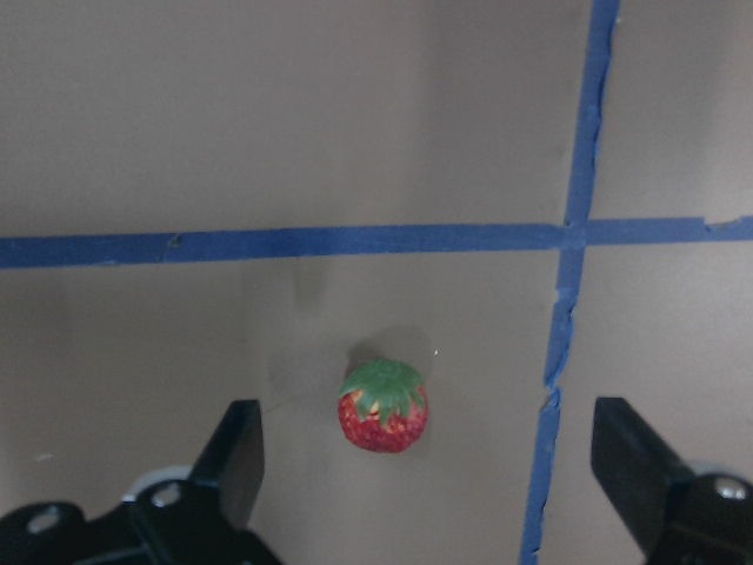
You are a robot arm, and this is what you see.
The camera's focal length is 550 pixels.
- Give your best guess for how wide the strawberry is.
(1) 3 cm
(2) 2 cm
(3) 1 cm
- 1
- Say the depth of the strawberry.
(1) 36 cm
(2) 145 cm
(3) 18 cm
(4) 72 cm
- 3
